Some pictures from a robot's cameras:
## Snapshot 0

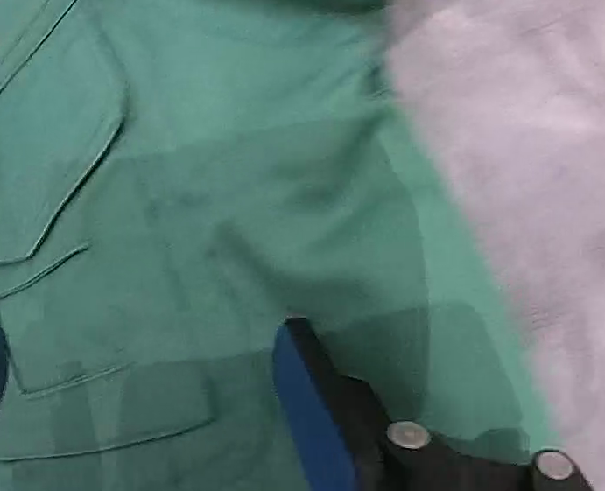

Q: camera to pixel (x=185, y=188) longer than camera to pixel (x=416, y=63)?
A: Yes.
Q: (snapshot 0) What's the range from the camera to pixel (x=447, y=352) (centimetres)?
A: 11.7 cm.
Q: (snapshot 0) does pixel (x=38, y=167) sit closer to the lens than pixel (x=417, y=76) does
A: No.
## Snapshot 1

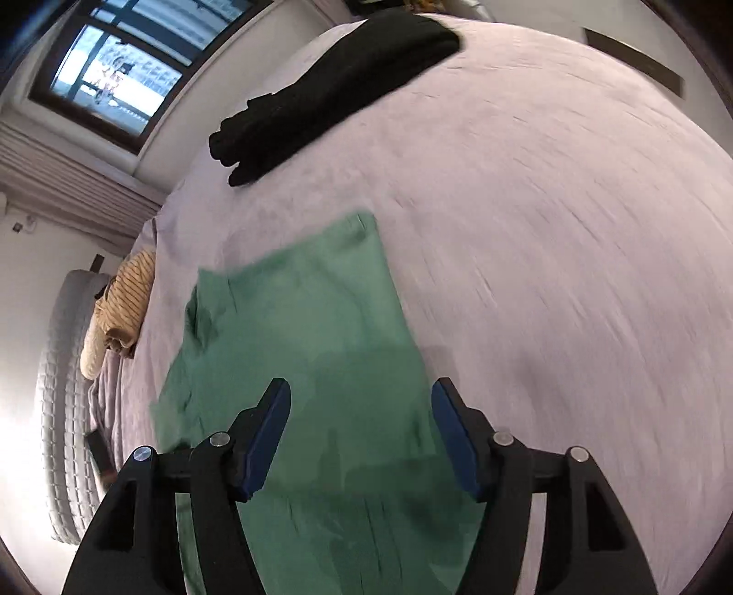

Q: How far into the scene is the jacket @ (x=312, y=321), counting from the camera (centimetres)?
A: 23.9 cm.
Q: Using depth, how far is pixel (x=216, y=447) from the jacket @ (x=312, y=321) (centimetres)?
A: 17.2 cm.
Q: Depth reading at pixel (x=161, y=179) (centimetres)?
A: 141.7 cm.
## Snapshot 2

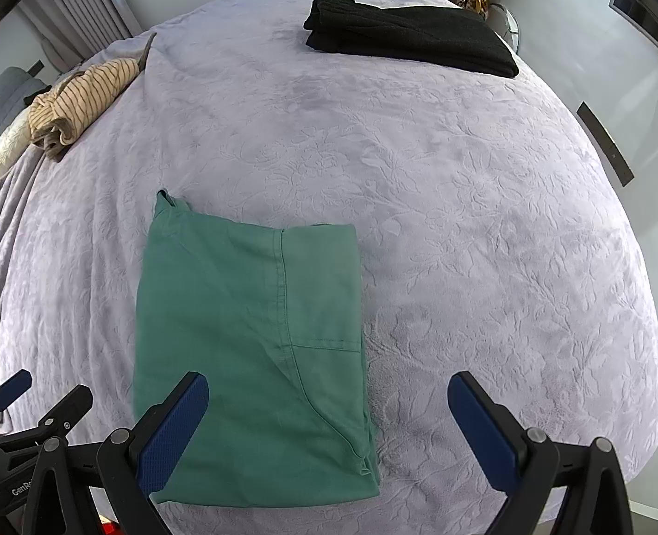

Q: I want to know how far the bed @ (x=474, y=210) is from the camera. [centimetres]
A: 31.3 cm.
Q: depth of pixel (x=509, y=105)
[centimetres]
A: 35.3 cm.
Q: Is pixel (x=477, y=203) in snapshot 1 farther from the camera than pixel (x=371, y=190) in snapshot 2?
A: No.
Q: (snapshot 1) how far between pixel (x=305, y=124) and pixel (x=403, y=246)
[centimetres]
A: 26.1 cm.
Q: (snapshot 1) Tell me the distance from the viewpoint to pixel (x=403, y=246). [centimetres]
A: 20.0 cm.
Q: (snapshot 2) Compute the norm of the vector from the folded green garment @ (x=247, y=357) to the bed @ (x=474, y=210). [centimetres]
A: 30.4 cm.
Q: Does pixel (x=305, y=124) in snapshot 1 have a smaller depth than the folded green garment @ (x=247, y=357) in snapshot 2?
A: No.
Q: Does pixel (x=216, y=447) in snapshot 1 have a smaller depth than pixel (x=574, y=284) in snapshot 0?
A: Yes.
